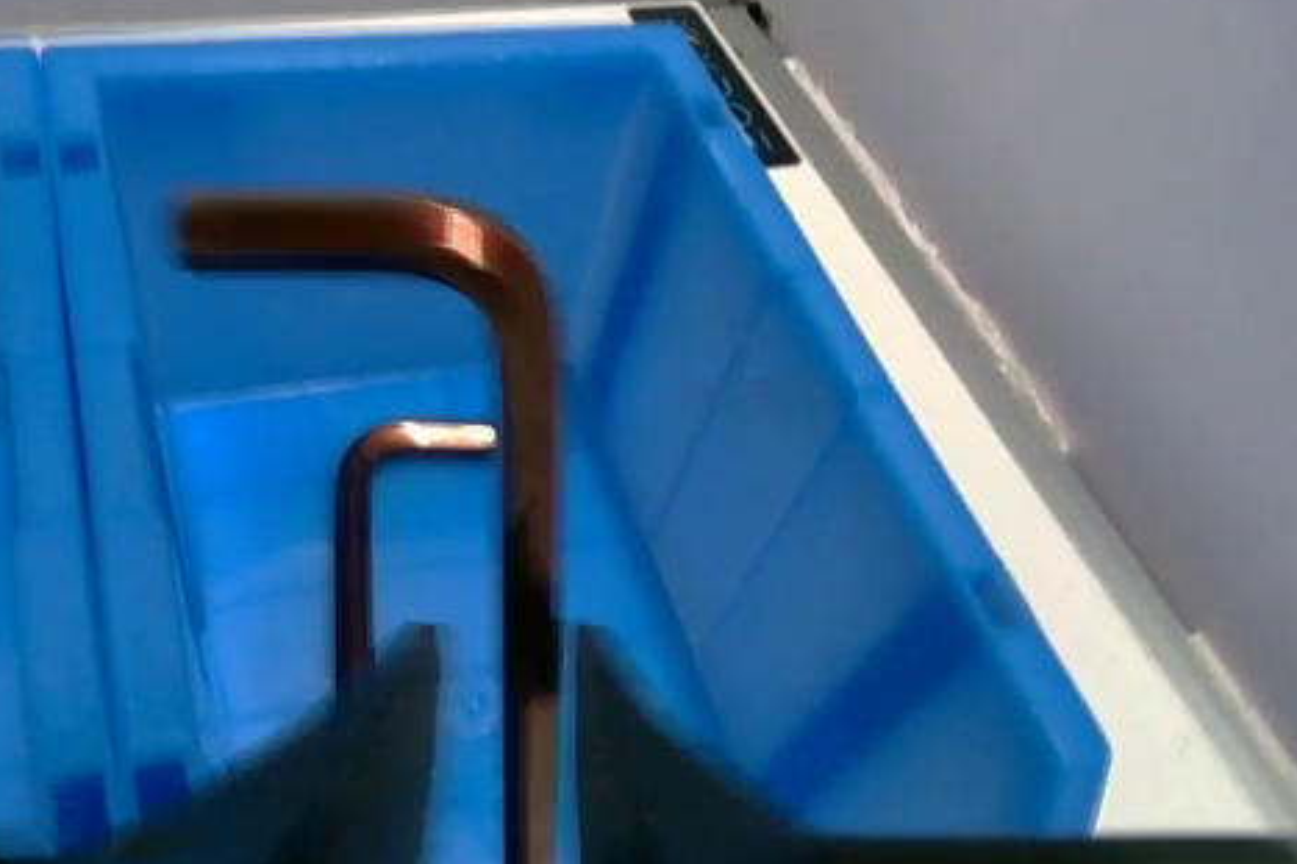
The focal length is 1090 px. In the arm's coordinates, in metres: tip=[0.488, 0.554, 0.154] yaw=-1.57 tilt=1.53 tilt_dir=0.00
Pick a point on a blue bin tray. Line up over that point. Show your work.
Blue bin tray: pixel (881, 654)
Going straight down, the gripper lands at: (501, 651)
Offset right in the image ≈ 0.082 m
Offset up in the image ≈ 0.035 m
Image right, in the arm's axes = (cos(yaw), sin(yaw)) = (cos(-1.57), sin(-1.57)) = (0.001, -1.000)
Image up, in the arm's axes = (-sin(yaw), cos(yaw)) = (1.000, 0.001)
Move = offset right * image right + offset up * image up = 0.082 * (0.001, -1.000) + 0.035 * (1.000, 0.001) = (0.035, -0.082) m
New position = tip + move = (0.488, 0.554) + (0.035, -0.082) = (0.523, 0.472) m
Length of the move = sqrt(0.035^2 + (-0.082)^2) = 0.089 m
Lined up to begin with (within 0.02 m)? 0.089 >= 0.02, so no
